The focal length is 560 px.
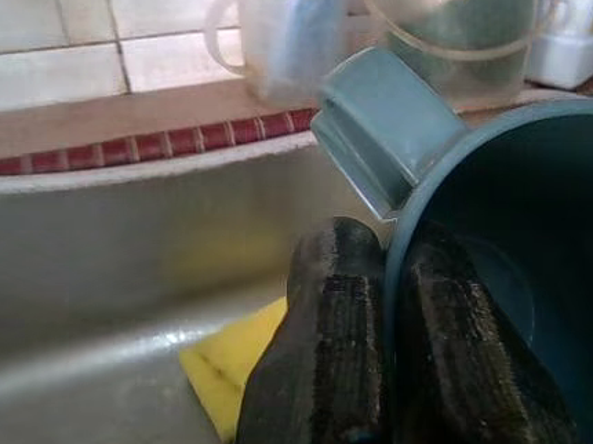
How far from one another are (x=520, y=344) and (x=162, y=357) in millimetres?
361

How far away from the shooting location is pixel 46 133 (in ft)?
1.146

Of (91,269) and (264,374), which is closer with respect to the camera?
(264,374)

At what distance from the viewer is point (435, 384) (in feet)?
0.198

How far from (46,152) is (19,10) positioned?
0.300 ft

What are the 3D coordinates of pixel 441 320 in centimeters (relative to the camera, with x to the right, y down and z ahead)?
(1.8, 1.2, 6.6)

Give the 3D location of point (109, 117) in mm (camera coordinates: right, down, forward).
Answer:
(-119, -67, 362)

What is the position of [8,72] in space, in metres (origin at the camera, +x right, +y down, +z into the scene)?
(-0.182, -0.095, 0.361)

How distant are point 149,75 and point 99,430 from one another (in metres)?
0.237

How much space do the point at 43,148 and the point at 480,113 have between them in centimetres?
26.8

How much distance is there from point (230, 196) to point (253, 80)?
0.079 m

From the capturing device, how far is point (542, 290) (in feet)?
0.476

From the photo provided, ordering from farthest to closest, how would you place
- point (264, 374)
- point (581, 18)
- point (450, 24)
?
1. point (581, 18)
2. point (450, 24)
3. point (264, 374)

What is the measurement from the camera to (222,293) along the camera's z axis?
1.315ft

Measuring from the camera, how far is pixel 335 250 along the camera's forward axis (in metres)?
0.082

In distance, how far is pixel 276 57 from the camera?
34.3 cm

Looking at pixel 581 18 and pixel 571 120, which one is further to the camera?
pixel 581 18

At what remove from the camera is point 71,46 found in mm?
366

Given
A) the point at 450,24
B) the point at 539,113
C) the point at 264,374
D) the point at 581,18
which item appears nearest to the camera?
the point at 264,374

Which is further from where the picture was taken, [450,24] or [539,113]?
[450,24]

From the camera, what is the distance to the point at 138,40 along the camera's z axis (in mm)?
374

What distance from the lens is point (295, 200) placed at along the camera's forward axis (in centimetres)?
36.7

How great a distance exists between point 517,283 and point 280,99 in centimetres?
24.5
